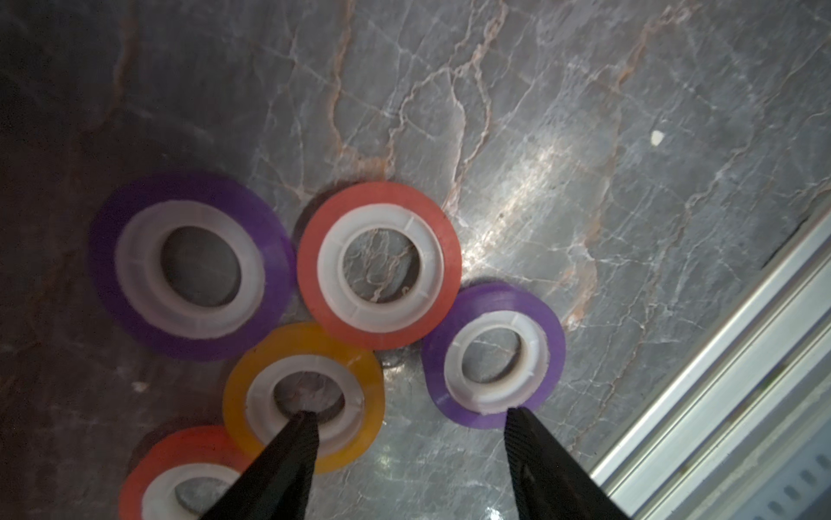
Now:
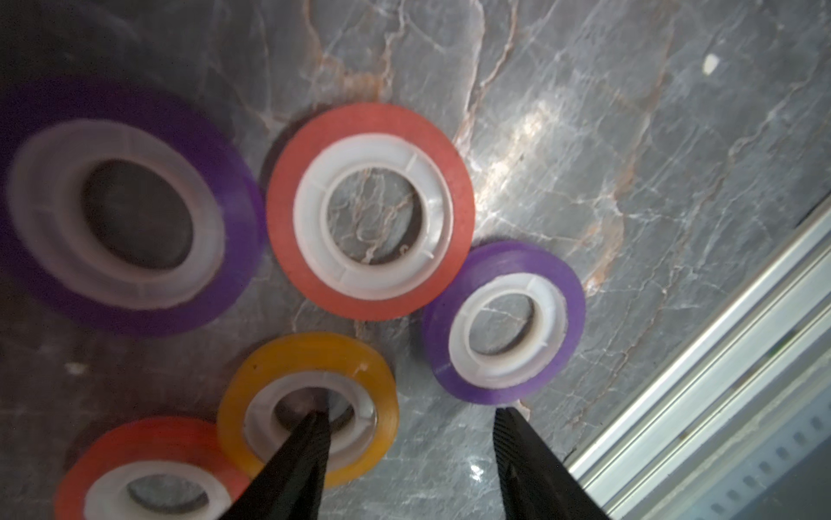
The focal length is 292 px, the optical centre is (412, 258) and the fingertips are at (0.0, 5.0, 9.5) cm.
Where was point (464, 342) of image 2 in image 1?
[458, 370]
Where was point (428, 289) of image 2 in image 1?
[425, 323]
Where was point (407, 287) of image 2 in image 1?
[408, 322]
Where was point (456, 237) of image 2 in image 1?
[447, 281]
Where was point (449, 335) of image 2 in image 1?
[443, 363]
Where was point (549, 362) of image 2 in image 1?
[535, 390]
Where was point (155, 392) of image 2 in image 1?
[198, 407]
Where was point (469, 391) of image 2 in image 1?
[465, 416]
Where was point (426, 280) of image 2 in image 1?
[423, 316]
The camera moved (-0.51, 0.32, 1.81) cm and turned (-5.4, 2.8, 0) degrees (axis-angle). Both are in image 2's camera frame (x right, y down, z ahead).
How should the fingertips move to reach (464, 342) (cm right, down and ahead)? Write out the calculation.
In image 1: (458, 370)
Lens distortion: small
Without the rotation = (458, 370) rotated by (5.4, -2.8, 0) degrees = (442, 339)
Parallax in x = 442 - 464 = -22 px
Pixels from centre = 442 - 412 = 30 px
Depth = (focal length * move right - pixels from centre * move ahead) / parallax = (292 * (-0.51) - 30 * 1.81) / (-22) = (-148.92 - 54.3) / (-22) = -203.22 / (-22) = 9.2 cm
Right of the camera ≈ 1.7 cm
Down from the camera ≈ 2.5 cm
Offset = (right, down, depth) - fingertips = (1.7, 2.5, 9.2) - (0.0, 5.0, 9.5) = (1.7, -2.5, -0.3) cm
Between the fingers? no
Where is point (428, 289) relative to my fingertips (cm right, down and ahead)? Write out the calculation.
In image 1: (425, 323)
Lens distortion: small
Without the rotation = (425, 323) rotated by (5.4, -2.8, 0) degrees = (411, 295)
Parallax in x = 411 - 428 = -17 px
Pixels from centre = 411 - 412 = -1 px
Depth = (focal length * move right - pixels from centre * move ahead) / parallax = (292 * (-0.51) - (-1) * 1.81) / (-17) = (-148.92 - (-1.81)) / (-17) = -147.11 / (-17) = 8.7 cm
Right of the camera = (x - centre x) * depth / focal length = (428 - 412) * 8.7 / 292 = 0.5 cm
Down from the camera = (y - centre y) * depth / focal length = (289 - 258) * 8.7 / 292 = 0.9 cm
Offset = (right, down, depth) - fingertips = (0.5, 0.9, 8.7) - (0.0, 5.0, 9.5) = (0.5, -4.1, -0.8) cm
Between the fingers? no
